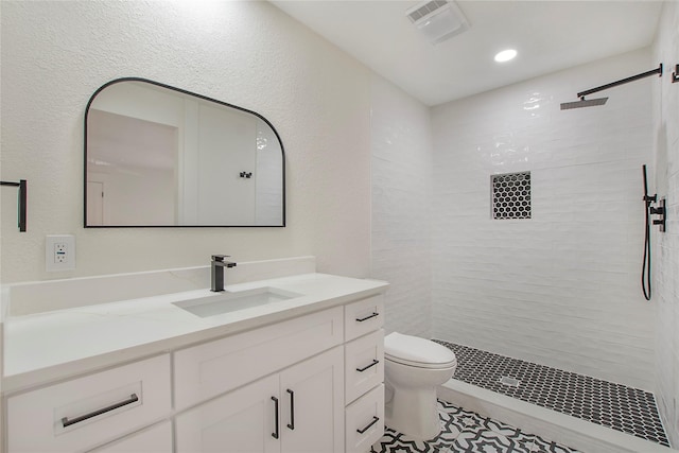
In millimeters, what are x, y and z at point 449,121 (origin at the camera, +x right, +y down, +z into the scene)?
(1069, -1023, 3189)

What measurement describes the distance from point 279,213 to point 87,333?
3.56 ft

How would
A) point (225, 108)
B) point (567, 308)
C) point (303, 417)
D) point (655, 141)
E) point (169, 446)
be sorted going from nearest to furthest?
1. point (169, 446)
2. point (303, 417)
3. point (225, 108)
4. point (655, 141)
5. point (567, 308)

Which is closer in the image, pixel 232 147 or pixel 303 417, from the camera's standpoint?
pixel 303 417

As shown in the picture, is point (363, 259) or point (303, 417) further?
point (363, 259)

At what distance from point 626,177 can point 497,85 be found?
47.7 inches

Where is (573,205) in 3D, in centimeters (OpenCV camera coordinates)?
(181, -16, 253)

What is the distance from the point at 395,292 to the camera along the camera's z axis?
2.76 m

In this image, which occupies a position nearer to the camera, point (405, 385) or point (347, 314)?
point (347, 314)

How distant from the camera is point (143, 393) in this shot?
83 centimetres

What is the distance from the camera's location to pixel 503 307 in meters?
2.86

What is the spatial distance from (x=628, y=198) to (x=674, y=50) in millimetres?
1068

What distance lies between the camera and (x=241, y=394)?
1025 millimetres

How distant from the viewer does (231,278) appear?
5.30ft

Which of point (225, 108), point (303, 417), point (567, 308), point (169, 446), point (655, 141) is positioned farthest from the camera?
point (567, 308)

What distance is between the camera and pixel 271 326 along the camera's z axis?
3.66 ft

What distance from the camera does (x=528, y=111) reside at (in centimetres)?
273

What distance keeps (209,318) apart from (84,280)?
571 millimetres

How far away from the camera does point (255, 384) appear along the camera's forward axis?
106 centimetres

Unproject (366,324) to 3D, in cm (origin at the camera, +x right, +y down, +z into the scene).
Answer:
(13, 45, 152)

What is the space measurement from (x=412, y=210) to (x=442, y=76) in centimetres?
114

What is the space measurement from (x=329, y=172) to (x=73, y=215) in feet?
4.50

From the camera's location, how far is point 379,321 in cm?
160
